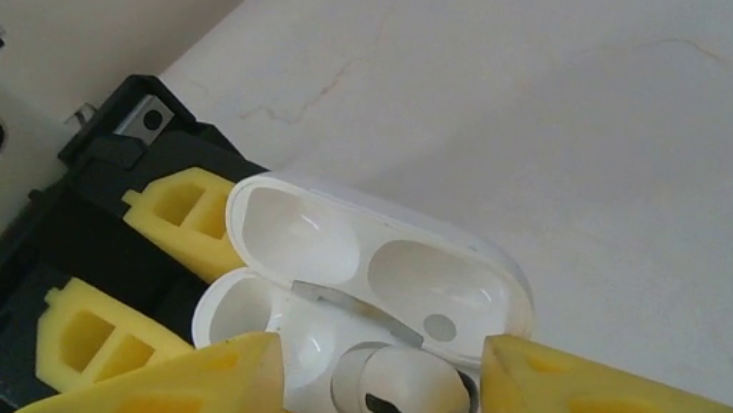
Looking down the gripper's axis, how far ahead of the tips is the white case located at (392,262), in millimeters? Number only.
12
